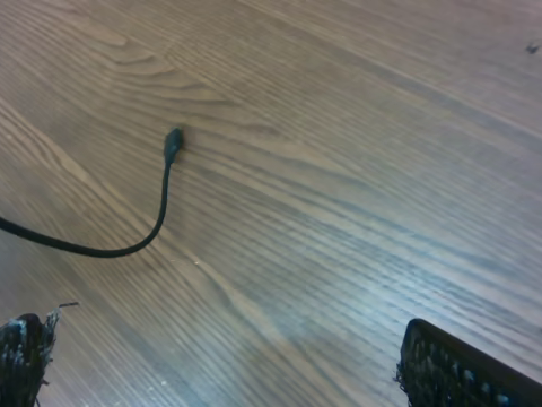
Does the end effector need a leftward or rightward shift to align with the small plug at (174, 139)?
left

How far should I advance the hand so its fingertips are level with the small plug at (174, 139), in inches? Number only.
9.3

